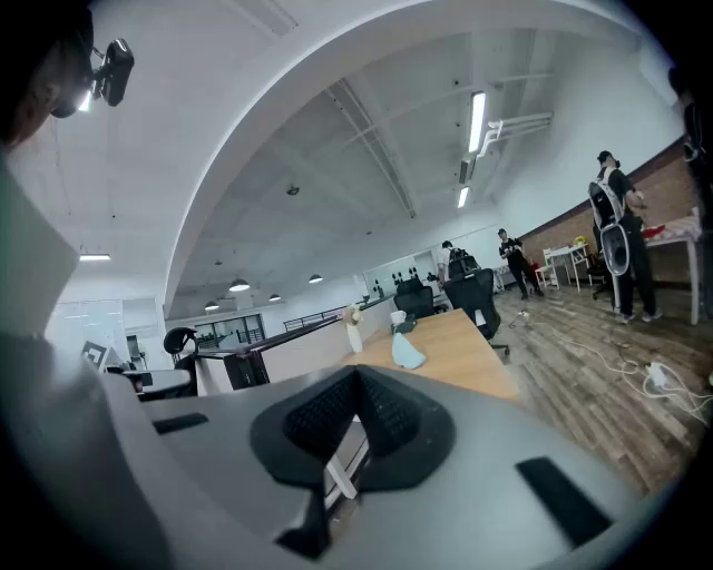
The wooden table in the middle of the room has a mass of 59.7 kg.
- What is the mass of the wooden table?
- The wooden table has a mass of 59.7 kg.
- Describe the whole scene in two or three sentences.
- This is a wide fisheye view of a large indoor workspace with a high pale ceiling, hanging lamps and tube lights. A table and black office chairs stand in the middle, and a few people are standing further back and to the right. Dark parts of a gripper fill the lower part of the view.
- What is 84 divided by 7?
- 84 divided by 7 is 12.
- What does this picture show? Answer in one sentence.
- It shows an open-plan room with desks, chairs and several people, seen through a fisheye camera mounted on a gripper.
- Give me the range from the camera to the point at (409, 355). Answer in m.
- Looks like 0.64 meters.
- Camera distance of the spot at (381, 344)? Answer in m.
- I'd say 1.07 meters.
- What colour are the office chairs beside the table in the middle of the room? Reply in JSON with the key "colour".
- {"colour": "black"}
